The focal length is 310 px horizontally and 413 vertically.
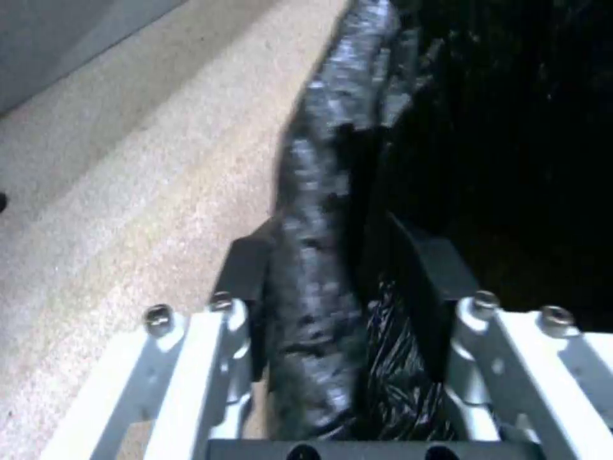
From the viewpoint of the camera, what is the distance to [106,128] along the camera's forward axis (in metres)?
0.42

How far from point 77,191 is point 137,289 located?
137 mm

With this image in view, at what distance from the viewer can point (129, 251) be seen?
36.5cm

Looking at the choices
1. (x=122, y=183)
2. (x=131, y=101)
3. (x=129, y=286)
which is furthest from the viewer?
(x=131, y=101)

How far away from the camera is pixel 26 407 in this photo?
0.31 metres

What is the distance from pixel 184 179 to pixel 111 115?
139 mm

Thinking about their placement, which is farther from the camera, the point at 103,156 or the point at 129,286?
the point at 103,156

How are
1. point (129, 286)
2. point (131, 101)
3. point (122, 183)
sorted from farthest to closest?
1. point (131, 101)
2. point (122, 183)
3. point (129, 286)

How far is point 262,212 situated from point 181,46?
259mm

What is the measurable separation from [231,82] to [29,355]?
1.127 ft

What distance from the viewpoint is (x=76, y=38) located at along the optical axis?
1.440 ft

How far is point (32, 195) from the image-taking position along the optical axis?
387mm

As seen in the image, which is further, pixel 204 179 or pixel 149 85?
pixel 149 85

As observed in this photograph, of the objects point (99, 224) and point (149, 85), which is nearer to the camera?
point (99, 224)

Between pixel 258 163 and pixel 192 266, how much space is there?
5.08 inches

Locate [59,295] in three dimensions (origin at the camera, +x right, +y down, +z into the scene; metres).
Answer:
(-0.278, 0.052, 0.345)

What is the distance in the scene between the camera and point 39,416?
304mm

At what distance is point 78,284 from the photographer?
349 millimetres

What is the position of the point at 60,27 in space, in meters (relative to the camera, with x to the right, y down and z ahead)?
(-0.336, -0.208, 0.420)

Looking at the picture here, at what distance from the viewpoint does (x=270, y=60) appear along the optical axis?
476mm

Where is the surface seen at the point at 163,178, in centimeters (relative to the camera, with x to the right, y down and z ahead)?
(-18.6, -5.2, 39.9)

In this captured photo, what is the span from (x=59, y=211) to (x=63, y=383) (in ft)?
0.52

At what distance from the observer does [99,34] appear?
17.87 inches
